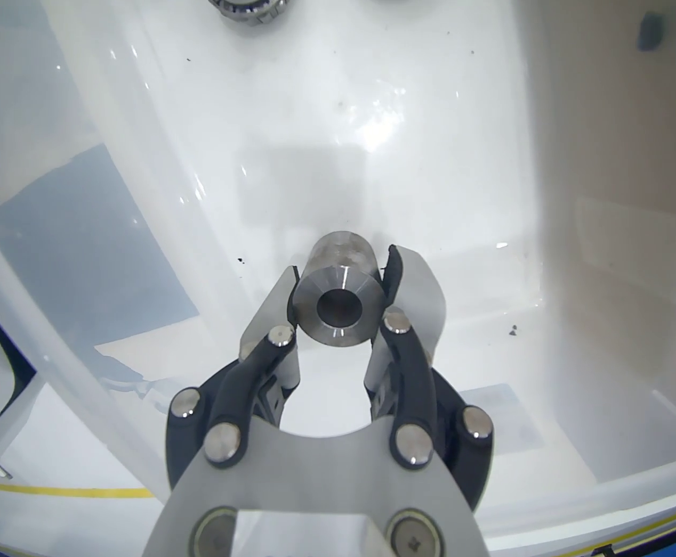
**What's the range from the camera to the steel cylinder sleeve near [338, 300]? Roughly is fine. Say it as you would aloud.**
Ten centimetres

**Please report the distance between the lens and the surface at [171, 91]. Roughly is fine. Say it as you would aloud.**
Eleven centimetres

**the camera and the surface at [527, 82] more than 20 centimetres apart? Answer yes or no.**
No

**How far away does the surface at [311, 62] sit from the point where this was shot? Roughly is fine. Say it as you would aloud.**
Ten centimetres

**Report the depth value at the surface at [392, 153]. Roughly is fine. Say it as you would aloud.**
Twelve centimetres

**What is the depth value of the surface at [375, 291]? Roughly is fine. Say it as you would aloud.**
Ten centimetres

**Which is further into the scene, the surface at [252, 260] or the surface at [512, 83]?**
The surface at [252, 260]

